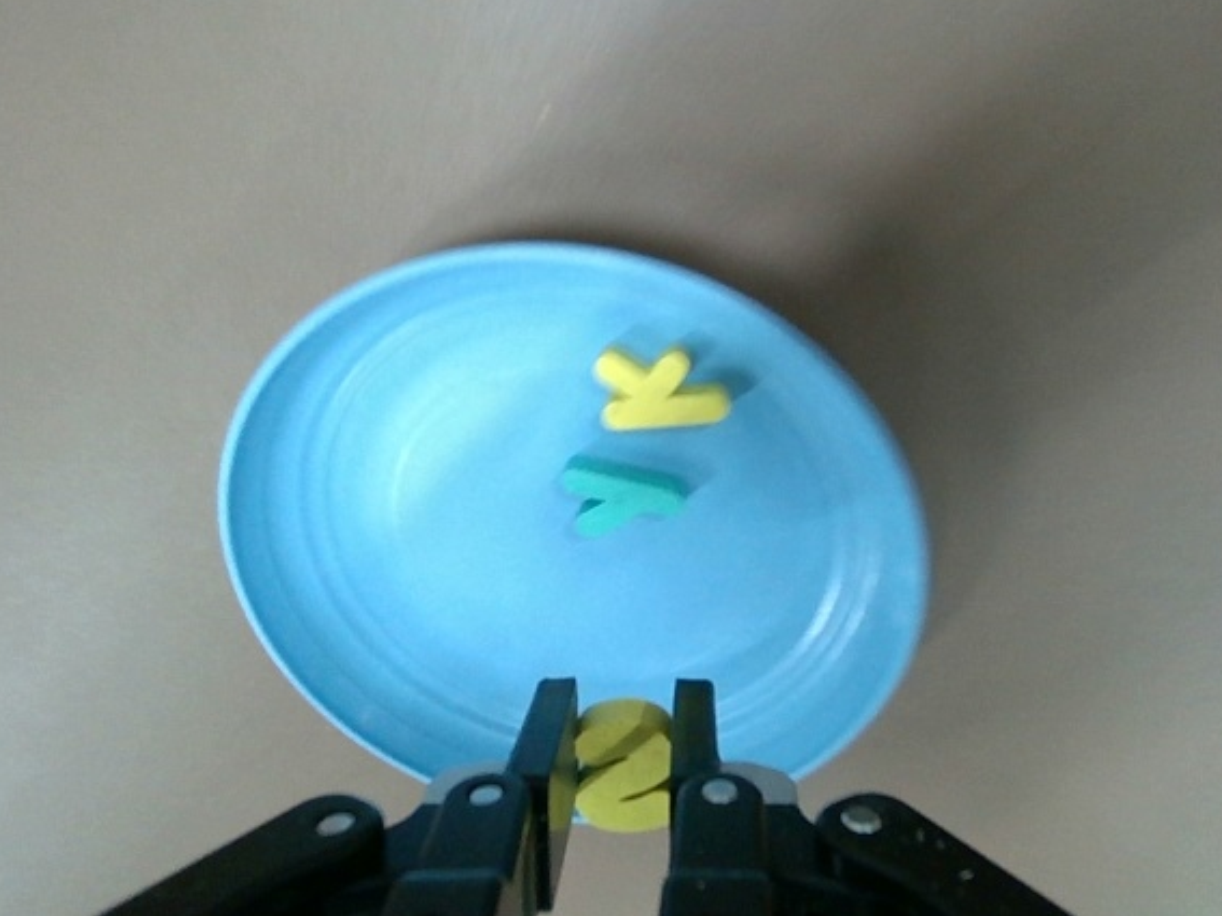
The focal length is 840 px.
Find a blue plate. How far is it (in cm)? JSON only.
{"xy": [417, 576], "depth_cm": 25.8}
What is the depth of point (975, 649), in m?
0.265
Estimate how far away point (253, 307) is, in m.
0.232
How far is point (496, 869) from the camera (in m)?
0.097
